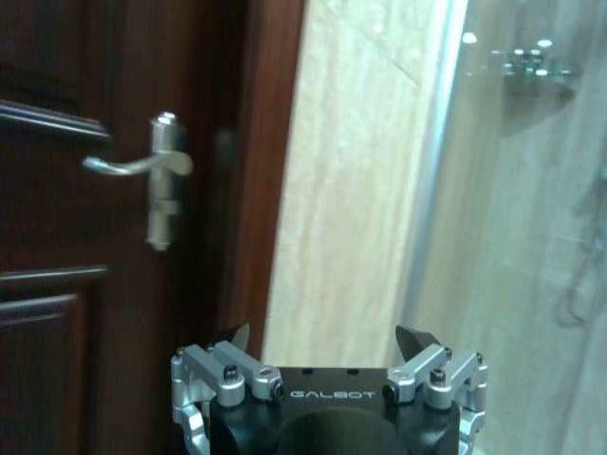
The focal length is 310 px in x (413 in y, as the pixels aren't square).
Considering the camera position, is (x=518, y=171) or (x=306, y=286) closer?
(x=306, y=286)

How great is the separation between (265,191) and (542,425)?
4.964 ft

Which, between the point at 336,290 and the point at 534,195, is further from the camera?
the point at 534,195

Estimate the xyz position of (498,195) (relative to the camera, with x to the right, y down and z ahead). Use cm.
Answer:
(87.9, -12.1, 144.1)

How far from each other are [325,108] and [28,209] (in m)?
0.430

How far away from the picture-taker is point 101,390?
458 millimetres

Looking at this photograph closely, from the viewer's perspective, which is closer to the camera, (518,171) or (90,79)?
(90,79)

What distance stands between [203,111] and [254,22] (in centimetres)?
13.0

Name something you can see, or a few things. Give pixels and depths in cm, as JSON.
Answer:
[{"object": "door handle", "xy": [156, 171], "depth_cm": 45.8}]

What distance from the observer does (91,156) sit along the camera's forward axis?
40.0 centimetres

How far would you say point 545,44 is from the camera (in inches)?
52.00

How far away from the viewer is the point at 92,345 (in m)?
0.438

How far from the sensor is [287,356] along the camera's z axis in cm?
59.5

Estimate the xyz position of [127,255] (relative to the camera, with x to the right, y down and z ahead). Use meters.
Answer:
(-0.264, 0.027, 0.451)

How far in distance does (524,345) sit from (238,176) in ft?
4.789

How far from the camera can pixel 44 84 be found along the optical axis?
1.173 ft

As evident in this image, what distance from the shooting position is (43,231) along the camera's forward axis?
1.241 feet

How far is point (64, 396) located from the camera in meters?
0.424
